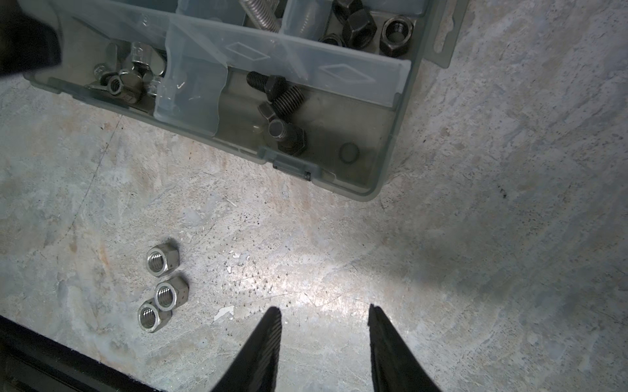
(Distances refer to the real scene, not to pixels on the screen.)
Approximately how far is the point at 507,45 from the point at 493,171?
8.0cm

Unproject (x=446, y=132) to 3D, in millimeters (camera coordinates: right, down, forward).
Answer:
(87, -40, 156)

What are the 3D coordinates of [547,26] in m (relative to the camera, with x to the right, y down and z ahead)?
(0.147, -0.102, 0.144)

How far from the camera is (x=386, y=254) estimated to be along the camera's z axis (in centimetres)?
16.3

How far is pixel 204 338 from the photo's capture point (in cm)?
19.3

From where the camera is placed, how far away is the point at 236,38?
13.6 centimetres

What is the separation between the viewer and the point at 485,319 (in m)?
0.148

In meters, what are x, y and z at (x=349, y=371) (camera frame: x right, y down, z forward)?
(0.021, 0.126, 0.166)

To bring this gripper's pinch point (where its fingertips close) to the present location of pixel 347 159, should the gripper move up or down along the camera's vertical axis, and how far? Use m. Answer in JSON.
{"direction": "up", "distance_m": 0.074}

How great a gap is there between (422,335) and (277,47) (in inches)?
7.94

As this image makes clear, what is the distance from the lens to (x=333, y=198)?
172 mm

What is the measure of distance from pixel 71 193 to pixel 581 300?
0.439 metres

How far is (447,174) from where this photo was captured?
0.155 m

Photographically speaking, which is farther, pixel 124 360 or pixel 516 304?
pixel 124 360

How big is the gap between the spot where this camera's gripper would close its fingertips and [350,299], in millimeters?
80

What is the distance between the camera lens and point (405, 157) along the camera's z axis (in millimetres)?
161

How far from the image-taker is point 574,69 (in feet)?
0.461

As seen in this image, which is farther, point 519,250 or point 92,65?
point 92,65

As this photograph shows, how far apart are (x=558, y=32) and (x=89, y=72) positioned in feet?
1.316

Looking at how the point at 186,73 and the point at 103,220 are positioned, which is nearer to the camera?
the point at 186,73

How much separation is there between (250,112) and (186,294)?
6.30 inches

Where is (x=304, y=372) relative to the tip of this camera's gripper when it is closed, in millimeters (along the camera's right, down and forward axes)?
(-12, 81, 79)

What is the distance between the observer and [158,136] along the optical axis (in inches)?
8.28

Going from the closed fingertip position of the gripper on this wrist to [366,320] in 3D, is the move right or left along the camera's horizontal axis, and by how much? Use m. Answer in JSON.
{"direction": "right", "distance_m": 0.035}

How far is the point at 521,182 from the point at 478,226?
1.49 inches
